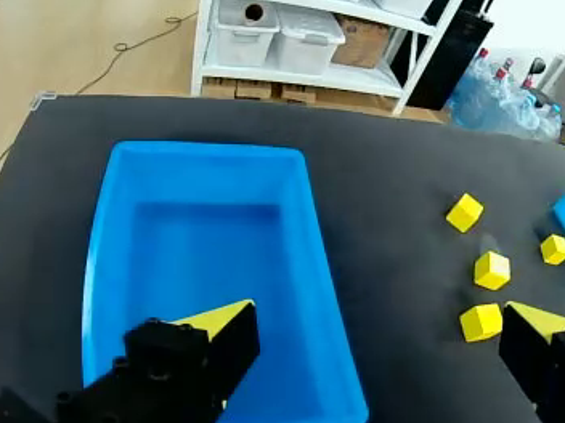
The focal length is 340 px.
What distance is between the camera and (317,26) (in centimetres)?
140.1

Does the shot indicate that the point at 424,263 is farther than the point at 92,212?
Yes

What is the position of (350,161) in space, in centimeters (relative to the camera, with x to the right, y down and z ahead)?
(8.3, -6.2, 40.7)

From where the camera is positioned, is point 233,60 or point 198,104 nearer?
point 198,104

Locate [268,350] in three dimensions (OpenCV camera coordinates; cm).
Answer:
(-1.6, 11.1, 25.8)

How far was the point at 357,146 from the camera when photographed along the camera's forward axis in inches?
16.76

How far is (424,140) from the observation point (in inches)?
18.40

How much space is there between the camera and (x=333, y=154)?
1.341 feet

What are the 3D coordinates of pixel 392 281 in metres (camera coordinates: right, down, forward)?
(0.106, 0.070, 0.317)

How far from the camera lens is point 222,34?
52.43 inches

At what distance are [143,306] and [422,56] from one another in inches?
68.32

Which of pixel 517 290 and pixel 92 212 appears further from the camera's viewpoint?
pixel 517 290

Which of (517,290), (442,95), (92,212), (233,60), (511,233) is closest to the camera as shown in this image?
(92,212)

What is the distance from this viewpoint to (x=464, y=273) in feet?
1.098

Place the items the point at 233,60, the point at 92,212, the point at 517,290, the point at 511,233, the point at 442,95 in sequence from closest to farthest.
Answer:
the point at 92,212, the point at 517,290, the point at 511,233, the point at 233,60, the point at 442,95

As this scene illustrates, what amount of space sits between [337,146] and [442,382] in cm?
30.0

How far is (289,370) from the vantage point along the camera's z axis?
25.0 centimetres

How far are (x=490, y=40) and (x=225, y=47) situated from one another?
1.804 meters

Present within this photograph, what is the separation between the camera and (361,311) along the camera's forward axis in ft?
0.960

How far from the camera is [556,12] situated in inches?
60.38

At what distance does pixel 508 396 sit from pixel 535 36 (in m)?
2.647

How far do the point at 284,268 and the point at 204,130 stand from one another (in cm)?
19.5

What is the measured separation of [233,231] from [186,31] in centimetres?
204.6
